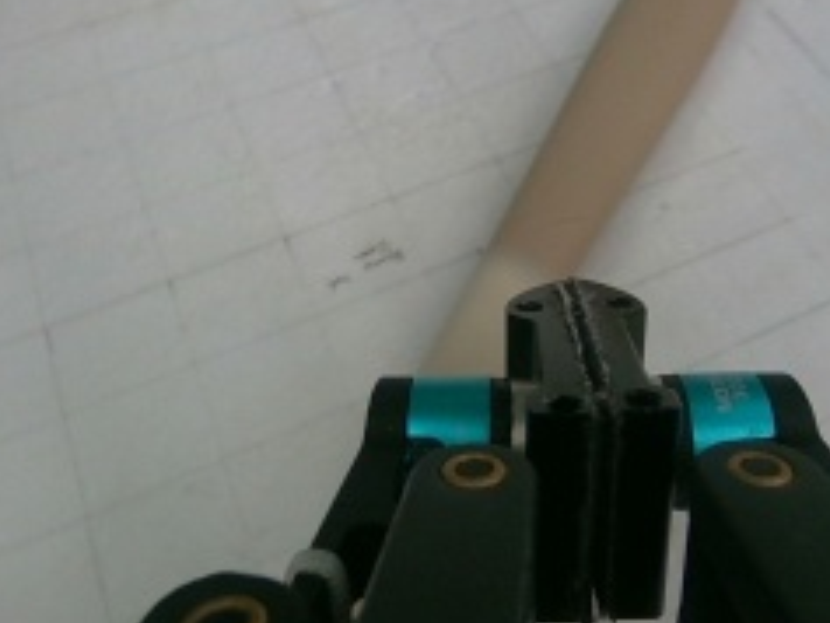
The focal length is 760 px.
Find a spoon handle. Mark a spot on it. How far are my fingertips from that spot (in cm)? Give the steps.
Where the fingertips would meet: pixel (549, 379), depth ≈ 11.2 cm
Spoon handle: pixel (607, 131), depth ≈ 16.0 cm
Ahead = object depth − fingertip depth = 16.0 − 11.2 = 4.8 cm
Right of the fingertips ≈ 1.6 cm
Down from the fingertips ≈ -4.9 cm
Distance = √(ahead² + right² + down²) = √(4.8² + 1.6² + (-4.9)²) = 7.0 cm
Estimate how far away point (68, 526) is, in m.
0.126
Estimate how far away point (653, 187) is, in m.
0.158
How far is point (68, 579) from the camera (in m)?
0.122
